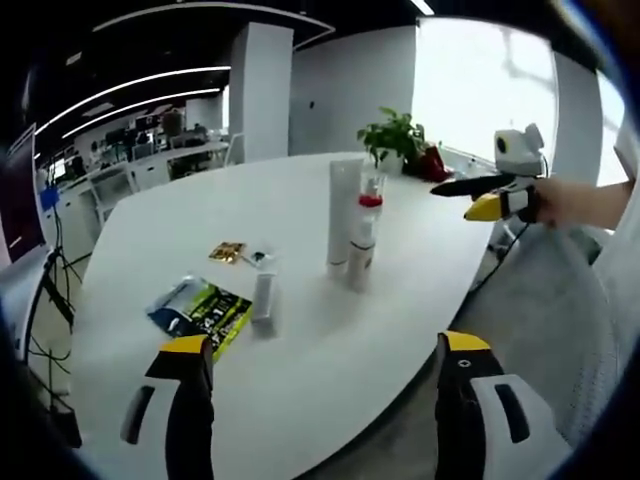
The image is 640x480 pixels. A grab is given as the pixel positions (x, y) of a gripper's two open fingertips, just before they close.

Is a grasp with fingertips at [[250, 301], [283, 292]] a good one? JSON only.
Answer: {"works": true}

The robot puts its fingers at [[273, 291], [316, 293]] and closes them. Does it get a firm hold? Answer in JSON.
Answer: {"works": false, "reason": "finger_hits_object"}

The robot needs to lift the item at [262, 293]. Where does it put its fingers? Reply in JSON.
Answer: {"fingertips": [[249, 304], [282, 305]]}

